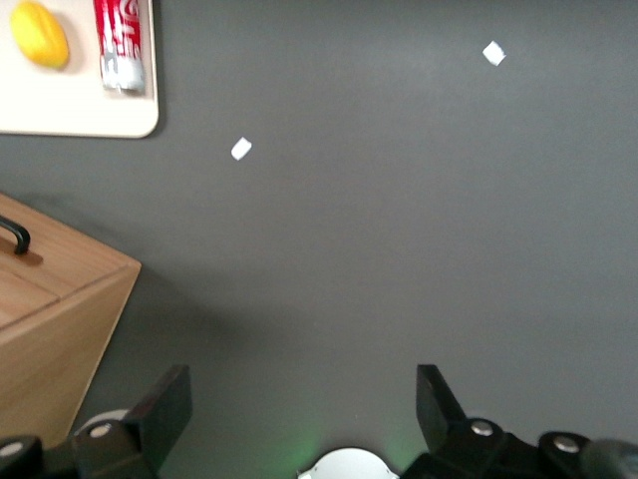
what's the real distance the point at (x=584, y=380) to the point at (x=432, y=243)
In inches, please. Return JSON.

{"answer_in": 14.2}

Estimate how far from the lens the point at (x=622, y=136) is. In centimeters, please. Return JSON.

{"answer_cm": 54.7}

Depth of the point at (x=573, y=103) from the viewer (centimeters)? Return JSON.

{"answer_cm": 53.8}

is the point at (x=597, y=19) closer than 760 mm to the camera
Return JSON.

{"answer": true}

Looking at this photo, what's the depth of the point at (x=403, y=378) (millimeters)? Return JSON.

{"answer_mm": 640}

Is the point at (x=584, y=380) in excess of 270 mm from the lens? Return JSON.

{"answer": true}

